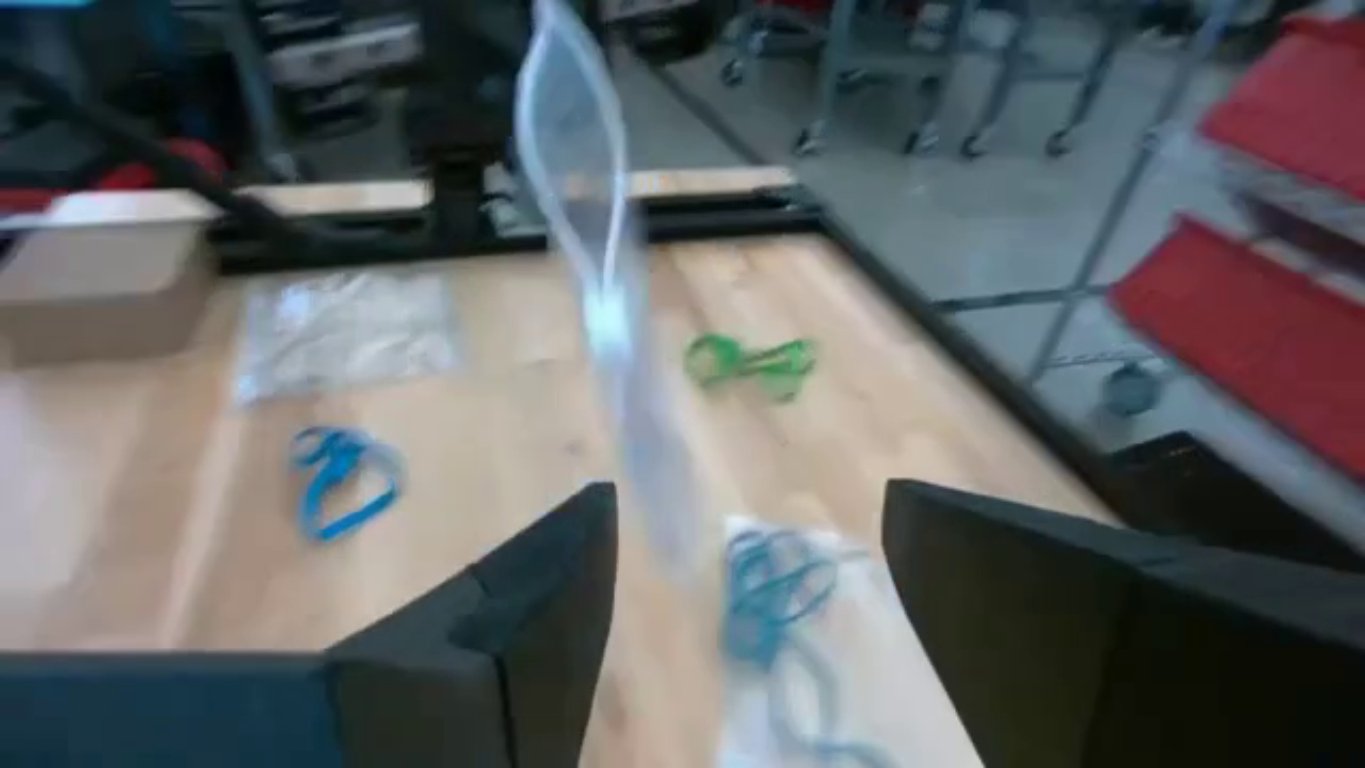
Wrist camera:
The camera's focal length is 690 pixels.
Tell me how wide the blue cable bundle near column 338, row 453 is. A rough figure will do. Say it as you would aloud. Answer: fifty millimetres
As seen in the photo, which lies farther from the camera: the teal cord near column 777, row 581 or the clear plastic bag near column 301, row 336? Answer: the clear plastic bag
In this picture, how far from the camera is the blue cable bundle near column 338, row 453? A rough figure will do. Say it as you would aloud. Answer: four hundred twenty-one millimetres
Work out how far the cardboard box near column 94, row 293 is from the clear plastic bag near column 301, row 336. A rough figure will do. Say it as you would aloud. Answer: one hundred twenty-three millimetres
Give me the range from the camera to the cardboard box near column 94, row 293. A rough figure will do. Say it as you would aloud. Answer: four hundred fifty millimetres
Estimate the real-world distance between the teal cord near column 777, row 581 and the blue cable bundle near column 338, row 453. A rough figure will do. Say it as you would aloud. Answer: two hundred seventy-four millimetres
